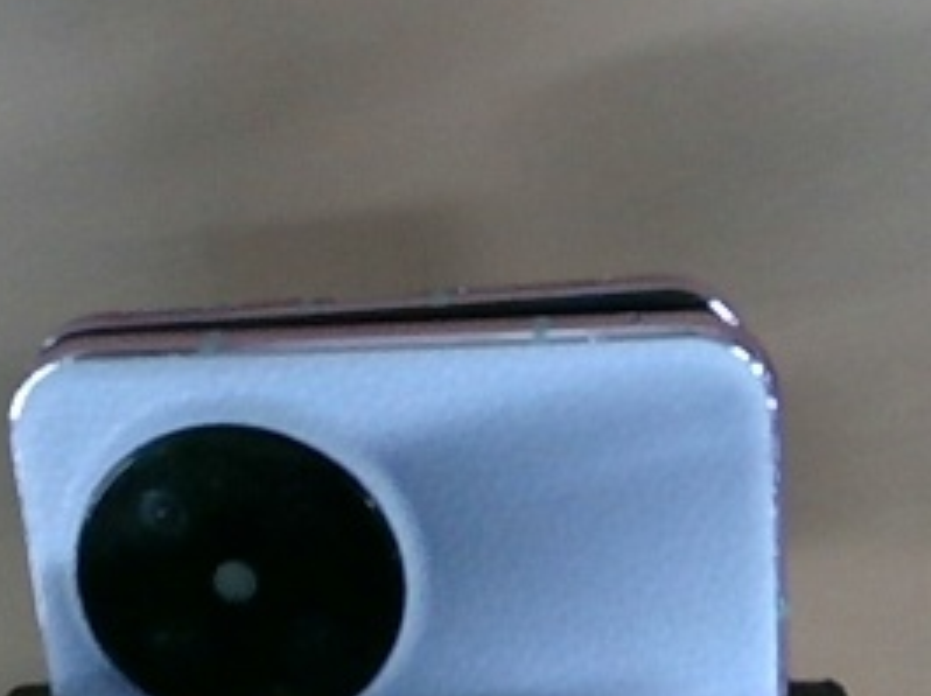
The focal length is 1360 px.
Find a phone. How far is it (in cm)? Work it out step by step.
Position in the image: (414, 575)
Endpoints: (54, 683), (782, 669)
Size in the image = √((782 − 54)² + (683 − 669)²) = 728 px
Real size ≈ 7.1 cm
Depth = focal length × real size / size in the image = 1360 × 7.1 / 728 = 13.3 cm
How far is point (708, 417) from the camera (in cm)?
12.5
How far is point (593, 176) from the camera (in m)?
0.207
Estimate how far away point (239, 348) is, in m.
0.127
